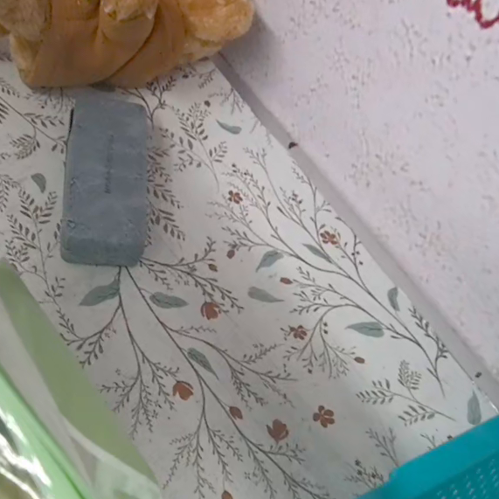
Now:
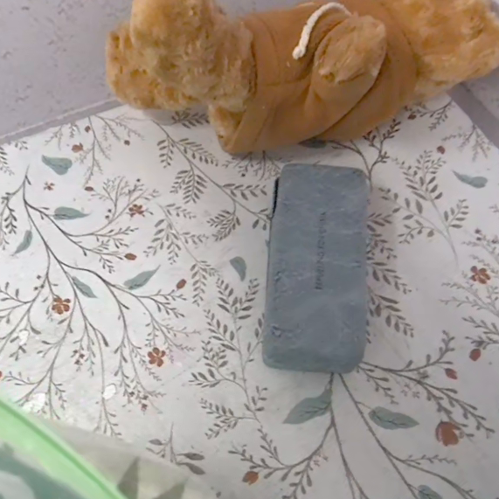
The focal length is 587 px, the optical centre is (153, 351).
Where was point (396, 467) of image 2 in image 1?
[170, 335]
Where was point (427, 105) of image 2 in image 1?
[196, 67]
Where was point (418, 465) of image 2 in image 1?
[187, 333]
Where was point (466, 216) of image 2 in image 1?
[225, 154]
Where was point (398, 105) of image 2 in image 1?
[173, 60]
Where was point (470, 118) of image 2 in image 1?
[229, 83]
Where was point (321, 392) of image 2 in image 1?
[110, 281]
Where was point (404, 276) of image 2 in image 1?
[178, 195]
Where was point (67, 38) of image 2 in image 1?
out of view
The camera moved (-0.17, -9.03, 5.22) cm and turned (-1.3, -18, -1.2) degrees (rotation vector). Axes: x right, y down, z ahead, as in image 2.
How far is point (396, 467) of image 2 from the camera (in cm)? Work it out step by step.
Same point in image 1: (170, 335)
Lens distortion: small, but non-square pixels can throw off triangulation
Depth ~ 38.1 cm
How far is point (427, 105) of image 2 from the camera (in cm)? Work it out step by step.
Same point in image 1: (196, 67)
Lens distortion: small, but non-square pixels can throw off triangulation
Depth ~ 53.8 cm
